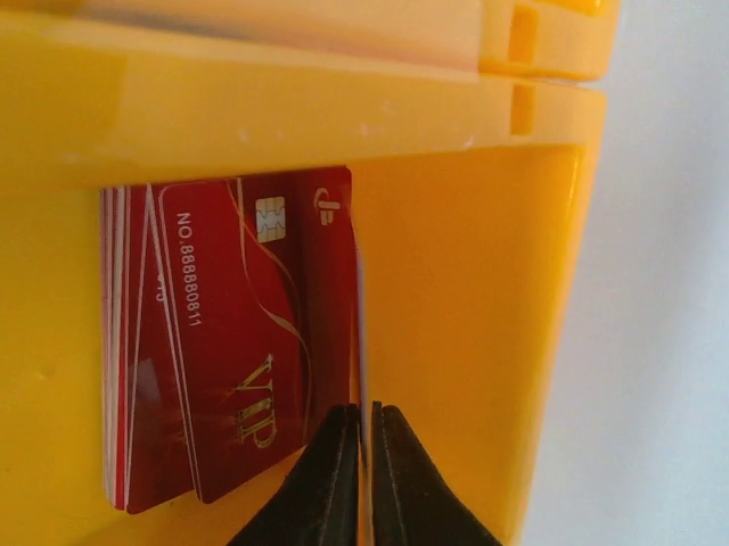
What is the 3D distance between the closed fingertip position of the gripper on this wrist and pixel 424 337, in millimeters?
31

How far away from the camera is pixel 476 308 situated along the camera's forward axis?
4.14 inches

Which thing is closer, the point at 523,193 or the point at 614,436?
the point at 523,193

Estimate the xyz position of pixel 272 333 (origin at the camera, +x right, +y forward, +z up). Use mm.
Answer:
(-23, 117, -17)

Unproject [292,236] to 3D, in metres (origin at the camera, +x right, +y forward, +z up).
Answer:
(-0.018, 0.115, 0.009)

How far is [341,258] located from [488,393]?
0.049 metres

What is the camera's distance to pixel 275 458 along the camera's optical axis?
0.128m

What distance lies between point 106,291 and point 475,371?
87 mm

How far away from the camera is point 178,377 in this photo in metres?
0.104

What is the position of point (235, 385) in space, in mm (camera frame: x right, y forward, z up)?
(-32, 113, -29)

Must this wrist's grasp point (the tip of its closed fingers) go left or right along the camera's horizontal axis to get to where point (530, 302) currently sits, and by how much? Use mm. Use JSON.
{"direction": "right", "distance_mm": 37}

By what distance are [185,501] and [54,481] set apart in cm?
3.1

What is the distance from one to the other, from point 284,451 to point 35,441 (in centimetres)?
6.0

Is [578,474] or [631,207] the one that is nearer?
[631,207]

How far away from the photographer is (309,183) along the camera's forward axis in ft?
0.364

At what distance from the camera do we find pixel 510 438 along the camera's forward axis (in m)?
0.110

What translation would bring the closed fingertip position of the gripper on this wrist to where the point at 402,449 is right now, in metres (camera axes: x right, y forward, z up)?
(0.006, -0.026, 0.006)

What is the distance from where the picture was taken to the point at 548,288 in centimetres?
9.7

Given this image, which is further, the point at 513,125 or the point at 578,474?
the point at 578,474

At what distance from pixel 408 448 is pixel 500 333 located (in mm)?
44

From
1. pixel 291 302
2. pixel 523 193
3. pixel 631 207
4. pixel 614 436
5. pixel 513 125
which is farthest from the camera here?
pixel 614 436

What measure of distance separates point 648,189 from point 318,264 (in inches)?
5.80

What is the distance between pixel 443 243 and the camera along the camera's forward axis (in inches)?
4.13

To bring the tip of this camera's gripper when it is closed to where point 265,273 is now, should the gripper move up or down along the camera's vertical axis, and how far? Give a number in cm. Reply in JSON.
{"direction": "up", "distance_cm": 3.3}

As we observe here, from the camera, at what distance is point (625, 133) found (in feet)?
0.597

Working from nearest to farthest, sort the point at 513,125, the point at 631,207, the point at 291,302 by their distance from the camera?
the point at 513,125, the point at 291,302, the point at 631,207

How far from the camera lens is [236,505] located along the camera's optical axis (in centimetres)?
12.0
